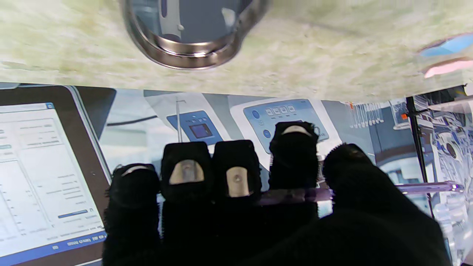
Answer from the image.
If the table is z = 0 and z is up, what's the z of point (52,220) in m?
Its height is 0.246 meters.

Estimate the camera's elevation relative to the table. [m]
The camera is at 0.149 meters.

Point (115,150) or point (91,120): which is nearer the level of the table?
It's point (91,120).

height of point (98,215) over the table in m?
It's 0.252 meters up.

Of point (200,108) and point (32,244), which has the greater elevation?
Point (32,244) is higher.

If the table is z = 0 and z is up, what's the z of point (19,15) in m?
It's 0.000 meters up.

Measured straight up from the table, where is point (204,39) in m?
It's 0.000 meters up.

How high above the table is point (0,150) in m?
It's 0.105 meters up.

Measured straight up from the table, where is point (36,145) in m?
It's 0.099 meters up.

